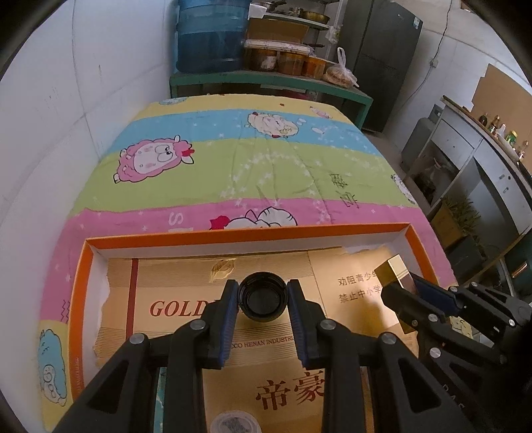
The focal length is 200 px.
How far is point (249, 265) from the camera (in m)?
0.159
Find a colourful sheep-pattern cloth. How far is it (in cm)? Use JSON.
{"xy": [266, 160], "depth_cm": 24.9}
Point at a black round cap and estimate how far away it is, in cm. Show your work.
Position in the image: (263, 298)
Edges: (263, 271), (263, 322)
Apparent size = 322 - 271 = 51 px
Actual size ~ 3.1 cm
Distance from the camera = focal length * actual size / apparent size = 200 * 3.1 / 51 = 12.2 cm
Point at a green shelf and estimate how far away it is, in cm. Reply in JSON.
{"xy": [266, 80], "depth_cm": 58.5}
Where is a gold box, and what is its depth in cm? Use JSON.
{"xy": [396, 270], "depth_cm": 12.5}
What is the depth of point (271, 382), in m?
0.108
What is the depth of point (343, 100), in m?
1.441
